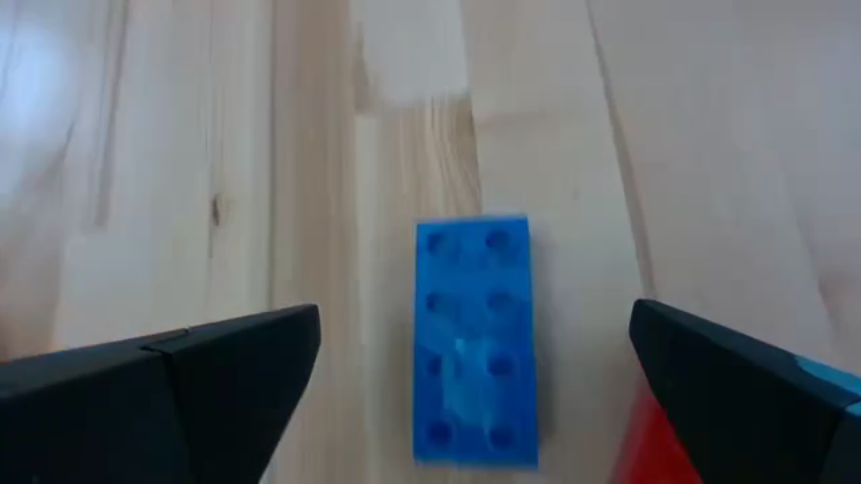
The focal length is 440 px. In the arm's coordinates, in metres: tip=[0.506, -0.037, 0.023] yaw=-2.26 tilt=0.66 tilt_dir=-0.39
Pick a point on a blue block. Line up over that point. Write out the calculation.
Blue block: at (472, 335)
Where the gripper would land: (477, 323)
Gap right in the picture: about -0.002 m
Gap up in the picture: about -0.003 m
Picture right, in the arm's axes = (cos(yaw), sin(yaw)) = (cos(-2.26), sin(-2.26)) = (-0.636, -0.772)
Picture up, in the arm's axes = (-sin(yaw), cos(yaw)) = (0.772, -0.636)
Move = gap right * picture right + gap up * picture up = -0.002 * (-0.636, -0.772) + (-0.003) * (0.772, -0.636) = (-0.001, 0.003) m
Target = tip + move = (0.506, -0.037) + (-0.001, 0.003) = (0.505, -0.034) m
Distance to move = sqrt((-0.001)^2 + 0.003^2) = 0.003 m
Lined up already (within 0.02 m)? 0.003 < 0.02, so yes
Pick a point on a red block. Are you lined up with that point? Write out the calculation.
Red block: at (658, 437)
Where the gripper would land: (477, 323)
Gap right in the picture: about 0.045 m
Gap up in the picture: about -0.029 m
Picture right, in the arm's axes = (cos(yaw), sin(yaw)) = (cos(-2.26), sin(-2.26)) = (-0.636, -0.772)
Picture up, in the arm's axes = (-sin(yaw), cos(yaw)) = (0.772, -0.636)
Move = gap right * picture right + gap up * picture up = 0.045 * (-0.636, -0.772) + (-0.029) * (0.772, -0.636) = (-0.051, -0.016) m
Target = tip + move = (0.506, -0.037) + (-0.051, -0.016) = (0.455, -0.053) m
Distance to move = sqrt((-0.051)^2 + (-0.016)^2) = 0.053 m
Lined up (within 0.02 m)? 0.053 >= 0.02, so no
